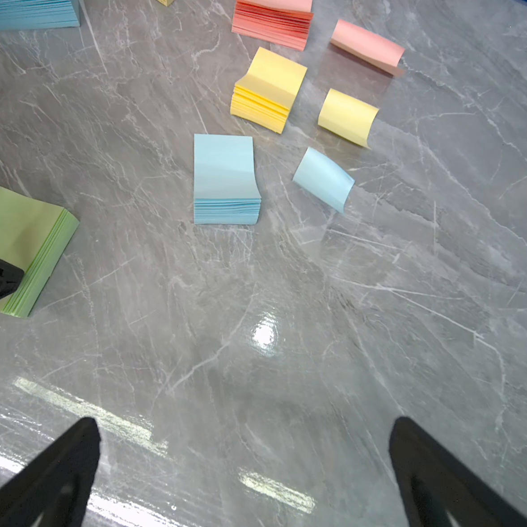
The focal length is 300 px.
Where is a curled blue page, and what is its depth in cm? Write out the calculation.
Location: (318, 175)
Edge pixels: (300, 162), (348, 194)
Apparent span = √((348 - 300)² + (194 - 162)²) = 58 px
True span ≈ 5.1 cm
Distance = focal length × true span / apparent span = 300 × 5.1 / 58 = 26.4 cm
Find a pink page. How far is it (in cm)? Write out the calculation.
Location: (360, 41)
Edge pixels: (335, 29), (399, 61)
Apparent span = √((399 - 335)² + (61 - 29)²) = 72 px
True span ≈ 7.4 cm
Distance = focal length × true span / apparent span = 300 × 7.4 / 72 = 30.8 cm
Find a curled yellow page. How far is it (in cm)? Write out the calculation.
Location: (348, 116)
Edge pixels: (322, 107), (370, 127)
Apparent span = √((370 - 322)² + (127 - 107)²) = 52 px
True span ≈ 5.1 cm
Distance = focal length × true span / apparent span = 300 × 5.1 / 52 = 29.4 cm
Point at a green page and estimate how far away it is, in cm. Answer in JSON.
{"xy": [2, 222], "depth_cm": 22.2}
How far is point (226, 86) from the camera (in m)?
0.291
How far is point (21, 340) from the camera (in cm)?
21.4
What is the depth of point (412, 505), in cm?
8.4
